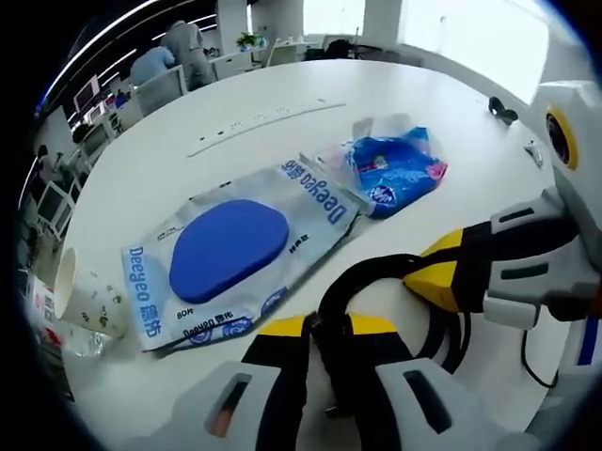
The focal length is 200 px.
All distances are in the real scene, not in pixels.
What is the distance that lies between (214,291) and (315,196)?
4.32 inches

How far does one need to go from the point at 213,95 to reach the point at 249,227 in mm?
538

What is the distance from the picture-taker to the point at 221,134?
0.865ft

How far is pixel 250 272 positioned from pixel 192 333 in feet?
0.217

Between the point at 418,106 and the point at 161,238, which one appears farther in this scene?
the point at 418,106

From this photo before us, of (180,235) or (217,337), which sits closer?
(217,337)

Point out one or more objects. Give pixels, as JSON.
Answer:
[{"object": "black looped cable", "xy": [376, 272]}]

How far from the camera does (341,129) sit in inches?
10.31

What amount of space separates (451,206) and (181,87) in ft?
5.873

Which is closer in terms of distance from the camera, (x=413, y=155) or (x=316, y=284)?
(x=316, y=284)

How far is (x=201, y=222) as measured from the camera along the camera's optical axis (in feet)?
0.506

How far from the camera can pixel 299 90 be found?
371 millimetres

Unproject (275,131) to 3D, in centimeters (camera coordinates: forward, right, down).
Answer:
(26.0, -6.6, -14.7)

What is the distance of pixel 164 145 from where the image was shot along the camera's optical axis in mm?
271

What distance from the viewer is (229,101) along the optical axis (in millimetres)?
362

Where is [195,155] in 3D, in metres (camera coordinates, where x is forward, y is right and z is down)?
(0.237, -0.185, -0.113)

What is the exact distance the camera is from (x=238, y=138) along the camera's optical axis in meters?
0.252

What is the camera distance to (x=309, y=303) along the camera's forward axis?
0.439 feet
